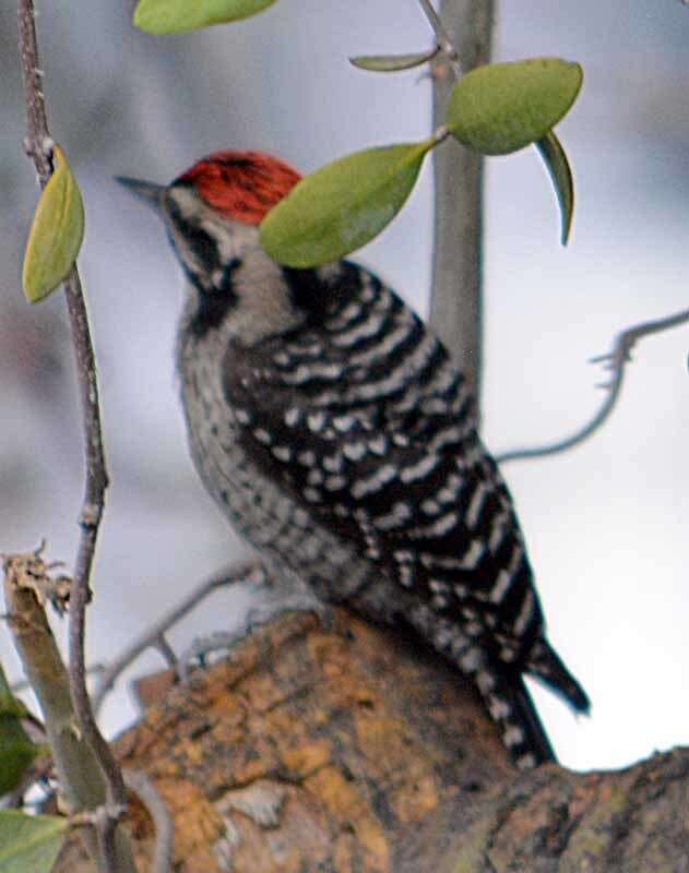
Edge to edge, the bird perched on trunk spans 6.3cm.
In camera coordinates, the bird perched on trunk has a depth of 47.4cm.
